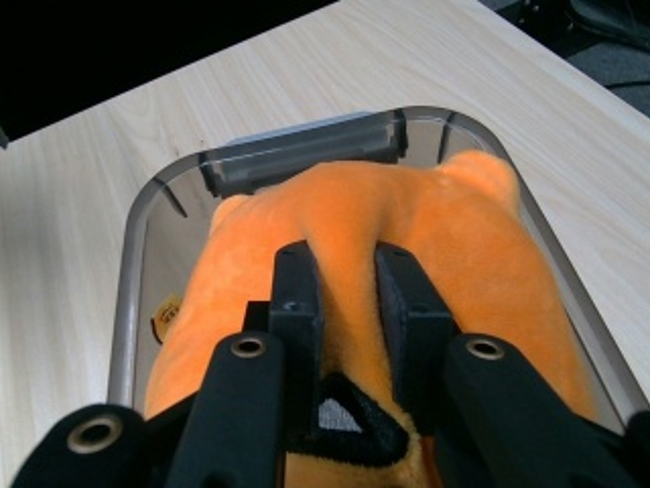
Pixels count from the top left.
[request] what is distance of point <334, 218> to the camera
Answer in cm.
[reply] 11.0 cm
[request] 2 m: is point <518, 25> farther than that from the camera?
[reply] No
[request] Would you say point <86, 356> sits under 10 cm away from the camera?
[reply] No
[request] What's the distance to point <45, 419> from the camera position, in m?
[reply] 0.274 m
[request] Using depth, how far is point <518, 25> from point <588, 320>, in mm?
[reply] 1550 mm
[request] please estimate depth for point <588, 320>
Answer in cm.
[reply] 14.7 cm
